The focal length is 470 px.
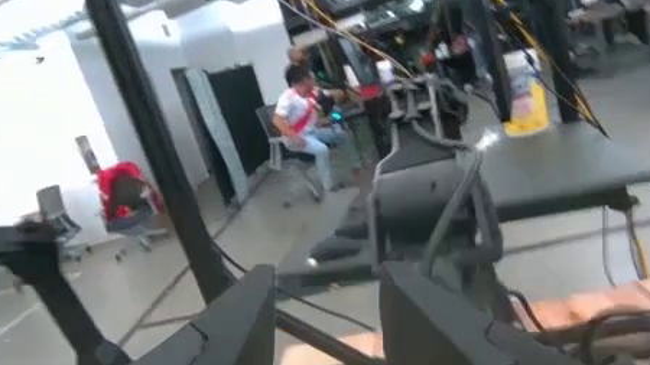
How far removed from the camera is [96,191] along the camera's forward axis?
544.9 cm

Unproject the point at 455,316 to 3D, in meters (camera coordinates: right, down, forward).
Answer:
(0.022, 0.022, 0.079)

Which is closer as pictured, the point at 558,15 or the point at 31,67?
the point at 558,15

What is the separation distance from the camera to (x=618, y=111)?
4986mm

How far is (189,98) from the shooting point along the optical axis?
5744 mm

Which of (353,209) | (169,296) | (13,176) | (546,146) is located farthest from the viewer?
(13,176)

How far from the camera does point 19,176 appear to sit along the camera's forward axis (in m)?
5.041

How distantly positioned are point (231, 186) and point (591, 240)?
426.0 cm

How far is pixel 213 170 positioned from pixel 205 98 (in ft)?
3.029

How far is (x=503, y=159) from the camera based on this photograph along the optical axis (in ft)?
3.878

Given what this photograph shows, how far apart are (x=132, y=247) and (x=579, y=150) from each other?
541.7 centimetres

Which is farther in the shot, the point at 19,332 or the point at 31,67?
the point at 31,67

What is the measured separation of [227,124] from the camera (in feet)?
19.720

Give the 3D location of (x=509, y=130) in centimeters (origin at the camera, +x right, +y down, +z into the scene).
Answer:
(51.0, -14.3, 135.4)

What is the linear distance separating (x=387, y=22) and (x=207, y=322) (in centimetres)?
566.2

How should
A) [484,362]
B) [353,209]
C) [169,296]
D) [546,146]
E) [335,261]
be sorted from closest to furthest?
[484,362] → [335,261] → [546,146] → [353,209] → [169,296]

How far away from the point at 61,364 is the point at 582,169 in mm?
3434

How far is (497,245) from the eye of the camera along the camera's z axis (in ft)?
1.060

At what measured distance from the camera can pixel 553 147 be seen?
3.779 feet

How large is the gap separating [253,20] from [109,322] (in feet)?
12.933

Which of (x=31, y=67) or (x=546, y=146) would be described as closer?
(x=546, y=146)

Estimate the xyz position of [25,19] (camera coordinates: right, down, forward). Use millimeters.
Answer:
(-3152, -1719, 4702)

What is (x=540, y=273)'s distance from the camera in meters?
2.544
